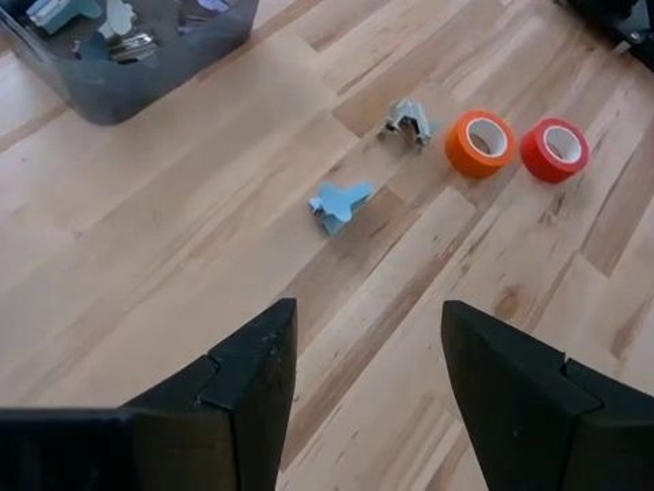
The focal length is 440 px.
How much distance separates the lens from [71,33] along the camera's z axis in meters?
0.374

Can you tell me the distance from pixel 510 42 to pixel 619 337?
13.55 inches

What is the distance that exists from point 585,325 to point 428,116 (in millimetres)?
248

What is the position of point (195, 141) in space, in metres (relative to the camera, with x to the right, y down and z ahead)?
(-0.110, -0.087, 0.371)

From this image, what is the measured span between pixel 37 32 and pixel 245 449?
43.2 cm

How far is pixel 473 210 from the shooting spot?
41.7 cm

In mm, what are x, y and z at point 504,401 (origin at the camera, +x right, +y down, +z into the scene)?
(31, 27, 75)

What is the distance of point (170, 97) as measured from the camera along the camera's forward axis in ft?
1.246

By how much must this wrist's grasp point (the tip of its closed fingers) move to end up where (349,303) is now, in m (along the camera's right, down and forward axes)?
(0.007, 0.027, 0.246)

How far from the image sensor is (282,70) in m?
0.418

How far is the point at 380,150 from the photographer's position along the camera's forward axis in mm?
414

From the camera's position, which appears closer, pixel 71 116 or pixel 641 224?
pixel 71 116

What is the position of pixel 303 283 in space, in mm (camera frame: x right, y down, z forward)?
(-19, 30, 352)

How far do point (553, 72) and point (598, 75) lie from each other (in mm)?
68

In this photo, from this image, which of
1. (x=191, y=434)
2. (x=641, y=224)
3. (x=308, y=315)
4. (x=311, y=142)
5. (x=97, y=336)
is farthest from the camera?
(x=641, y=224)

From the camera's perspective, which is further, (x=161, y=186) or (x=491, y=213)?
(x=491, y=213)

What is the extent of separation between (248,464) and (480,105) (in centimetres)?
47.1

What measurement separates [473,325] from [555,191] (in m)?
0.422

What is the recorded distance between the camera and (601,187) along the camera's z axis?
0.469 meters

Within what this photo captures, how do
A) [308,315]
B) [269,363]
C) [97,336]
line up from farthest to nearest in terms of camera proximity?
[308,315] → [97,336] → [269,363]

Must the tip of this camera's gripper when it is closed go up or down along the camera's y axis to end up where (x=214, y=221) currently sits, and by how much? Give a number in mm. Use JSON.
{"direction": "up", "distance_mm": 39}

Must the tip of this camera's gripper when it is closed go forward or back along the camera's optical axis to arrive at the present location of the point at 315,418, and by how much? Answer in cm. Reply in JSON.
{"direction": "forward", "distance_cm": 21.1}

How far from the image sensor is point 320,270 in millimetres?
359

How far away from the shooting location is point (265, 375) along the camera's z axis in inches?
2.82

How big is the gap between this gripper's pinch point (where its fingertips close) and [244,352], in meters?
0.043

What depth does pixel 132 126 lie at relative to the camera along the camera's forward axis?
362 mm
